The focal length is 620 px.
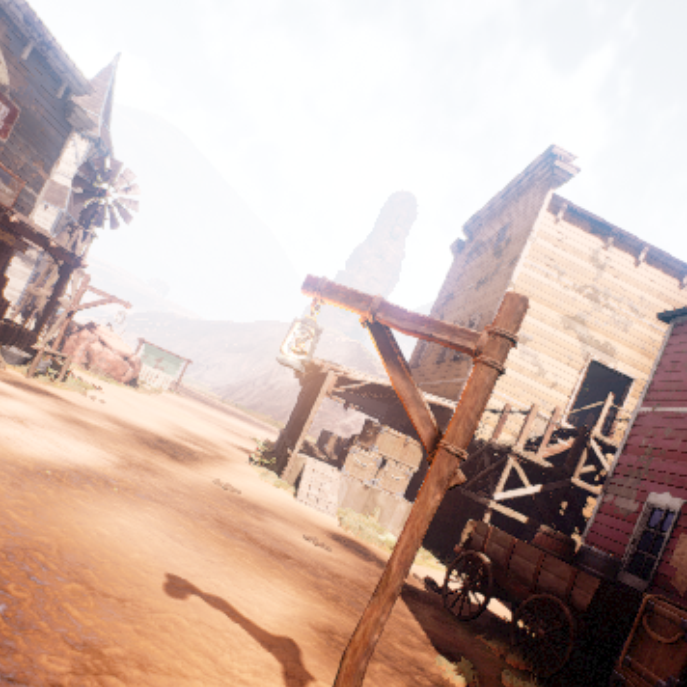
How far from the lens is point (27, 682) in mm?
3509

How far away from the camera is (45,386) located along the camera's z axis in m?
16.4

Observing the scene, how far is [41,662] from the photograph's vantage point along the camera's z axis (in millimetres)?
3755

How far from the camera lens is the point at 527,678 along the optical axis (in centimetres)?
803

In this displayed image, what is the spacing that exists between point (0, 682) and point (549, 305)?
17.6 m

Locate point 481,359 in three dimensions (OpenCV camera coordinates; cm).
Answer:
(92, 13, 409)

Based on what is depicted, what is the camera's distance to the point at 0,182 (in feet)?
53.4

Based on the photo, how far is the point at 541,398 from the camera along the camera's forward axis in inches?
724

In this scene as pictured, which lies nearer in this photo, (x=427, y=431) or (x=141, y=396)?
(x=427, y=431)

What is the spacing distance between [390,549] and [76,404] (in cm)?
868

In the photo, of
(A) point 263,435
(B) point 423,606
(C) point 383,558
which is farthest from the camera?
(A) point 263,435

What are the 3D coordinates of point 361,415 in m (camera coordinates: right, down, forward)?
(1.93, 7.53, 61.78)

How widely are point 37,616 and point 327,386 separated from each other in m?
13.3

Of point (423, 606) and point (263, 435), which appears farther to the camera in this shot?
point (263, 435)

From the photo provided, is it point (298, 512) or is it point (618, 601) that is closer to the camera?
point (618, 601)

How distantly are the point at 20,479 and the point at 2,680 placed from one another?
4.44 m

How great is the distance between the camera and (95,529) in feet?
22.1

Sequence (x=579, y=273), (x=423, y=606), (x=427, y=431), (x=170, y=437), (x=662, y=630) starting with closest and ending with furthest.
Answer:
1. (x=427, y=431)
2. (x=662, y=630)
3. (x=423, y=606)
4. (x=170, y=437)
5. (x=579, y=273)

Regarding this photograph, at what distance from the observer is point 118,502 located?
27.0 ft

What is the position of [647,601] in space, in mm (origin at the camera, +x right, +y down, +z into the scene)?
(3520, 2992, 6764)

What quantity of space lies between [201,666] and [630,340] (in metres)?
17.6

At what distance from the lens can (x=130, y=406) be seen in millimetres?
20572

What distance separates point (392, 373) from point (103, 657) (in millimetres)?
2812
